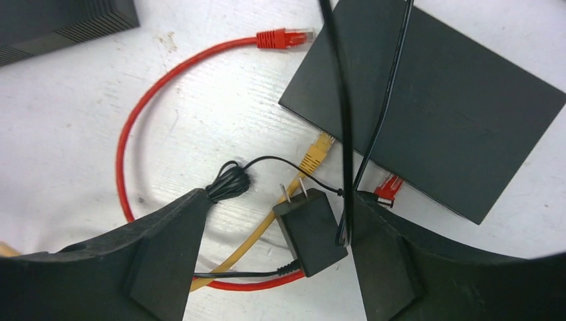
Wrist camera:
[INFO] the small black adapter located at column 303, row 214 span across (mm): 35
